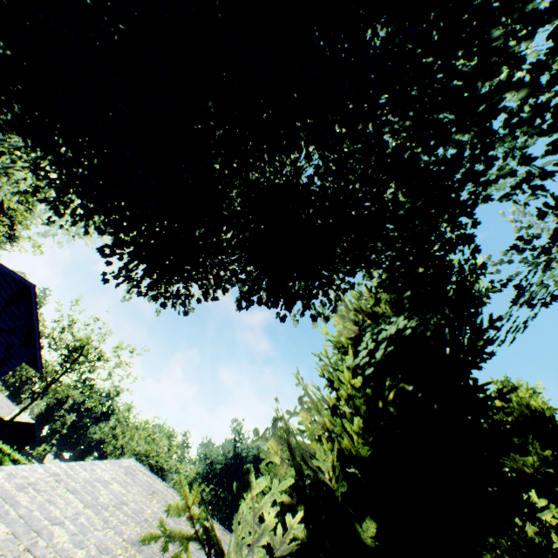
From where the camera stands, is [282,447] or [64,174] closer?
[282,447]

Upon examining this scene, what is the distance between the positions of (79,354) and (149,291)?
158ft

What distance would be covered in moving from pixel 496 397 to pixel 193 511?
8.94 meters

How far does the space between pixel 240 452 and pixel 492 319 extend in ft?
224

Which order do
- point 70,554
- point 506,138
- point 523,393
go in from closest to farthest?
point 70,554 → point 506,138 → point 523,393

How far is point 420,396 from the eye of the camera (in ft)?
25.2

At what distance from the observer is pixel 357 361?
7.66 metres

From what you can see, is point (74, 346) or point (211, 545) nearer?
point (211, 545)

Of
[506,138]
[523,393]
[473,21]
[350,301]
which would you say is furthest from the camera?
[523,393]

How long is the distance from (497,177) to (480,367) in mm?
6400

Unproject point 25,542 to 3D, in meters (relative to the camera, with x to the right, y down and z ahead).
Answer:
(-3.62, 3.76, 3.98)

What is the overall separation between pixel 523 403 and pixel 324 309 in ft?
65.6

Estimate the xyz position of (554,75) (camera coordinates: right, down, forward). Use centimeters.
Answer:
(604, -446, 611)

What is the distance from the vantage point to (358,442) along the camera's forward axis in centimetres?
644

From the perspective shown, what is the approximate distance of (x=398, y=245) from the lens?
33.9ft

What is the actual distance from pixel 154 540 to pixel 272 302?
5492mm

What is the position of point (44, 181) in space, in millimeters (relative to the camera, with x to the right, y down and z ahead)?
(-10324, -4287, 12305)

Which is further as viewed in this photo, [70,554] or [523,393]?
[523,393]

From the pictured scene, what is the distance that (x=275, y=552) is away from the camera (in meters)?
5.18

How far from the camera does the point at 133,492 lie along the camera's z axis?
728 cm

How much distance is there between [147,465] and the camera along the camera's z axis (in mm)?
67500

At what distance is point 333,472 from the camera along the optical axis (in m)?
6.11

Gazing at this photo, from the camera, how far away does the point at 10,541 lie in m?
3.85
